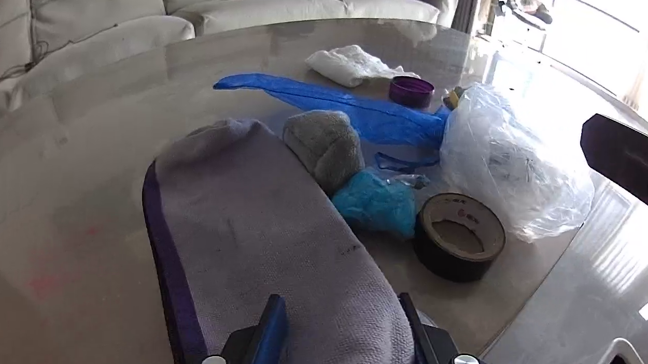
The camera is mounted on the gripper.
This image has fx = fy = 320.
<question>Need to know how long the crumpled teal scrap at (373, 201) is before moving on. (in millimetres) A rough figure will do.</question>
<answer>47 millimetres</answer>
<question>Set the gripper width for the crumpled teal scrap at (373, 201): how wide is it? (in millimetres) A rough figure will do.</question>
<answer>32 millimetres</answer>
